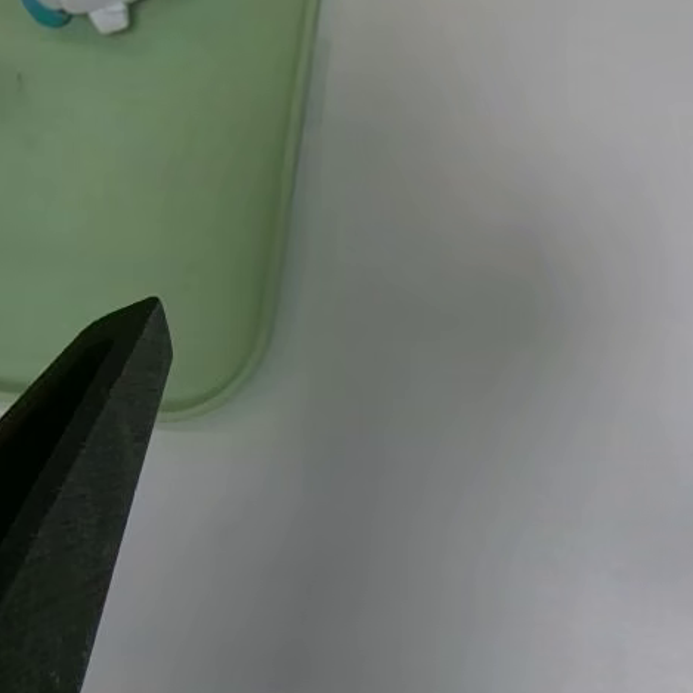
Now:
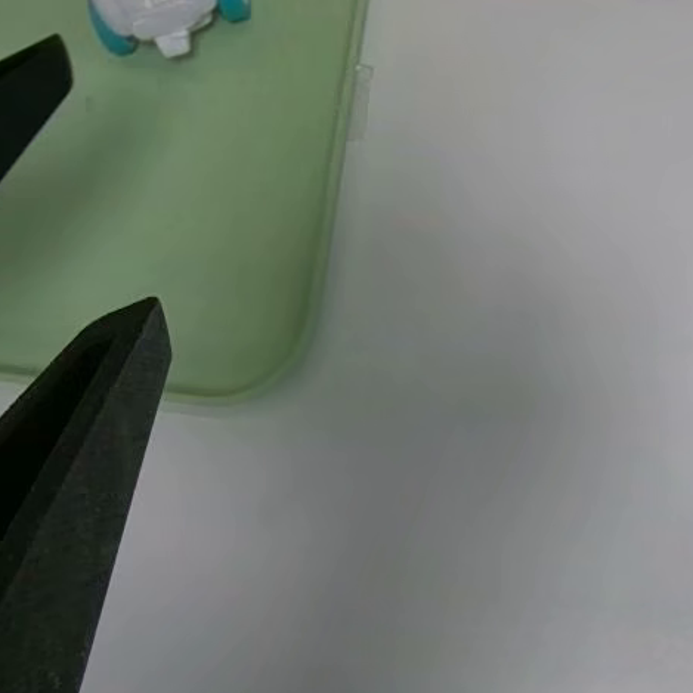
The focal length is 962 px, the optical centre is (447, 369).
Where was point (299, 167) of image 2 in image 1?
[253, 155]
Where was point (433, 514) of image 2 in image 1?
[406, 533]
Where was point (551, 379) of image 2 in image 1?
[529, 387]
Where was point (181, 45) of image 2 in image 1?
[117, 19]
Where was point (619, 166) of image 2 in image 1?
[601, 153]
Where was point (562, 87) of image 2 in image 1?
[538, 65]
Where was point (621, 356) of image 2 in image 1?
[603, 362]
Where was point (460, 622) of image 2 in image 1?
[435, 646]
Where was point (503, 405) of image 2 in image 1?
[478, 416]
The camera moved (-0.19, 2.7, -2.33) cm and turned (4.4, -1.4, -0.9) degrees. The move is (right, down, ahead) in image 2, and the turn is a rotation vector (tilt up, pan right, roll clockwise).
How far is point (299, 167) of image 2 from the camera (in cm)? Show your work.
Same point in image 1: (253, 155)
Lens distortion: small
With the camera's turn undone = (253, 155) rotated by (-4.4, 1.4, 0.9) degrees = (283, 229)
Shift in y = 229 - 167 = 62 px
Pixels from centre = 229 - 369 = -140 px
Depth = (focal length × move down - pixels from centre × move ahead) / shift = (962 × 2.7 - (-140) × (-2.33)) / 62 = (2597.4 - 326.2) / 62 = 2271.2 / 62 = 36.6 cm
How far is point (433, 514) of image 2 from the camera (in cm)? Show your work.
Same point in image 1: (406, 533)
Lens distortion: small
With the camera's turn undone = (406, 533) rotated by (-4.4, 1.4, 0.9) degrees = (426, 610)
Shift in y = 610 - 514 = 96 px
Pixels from centre = 610 - 369 = 241 px
Depth = (focal length × move down - pixels from centre × move ahead) / shift = (962 × 2.7 - 241 × (-2.33)) / 96 = (2597.4 - (-561.53)) / 96 = 3158.93 / 96 = 32.9 cm
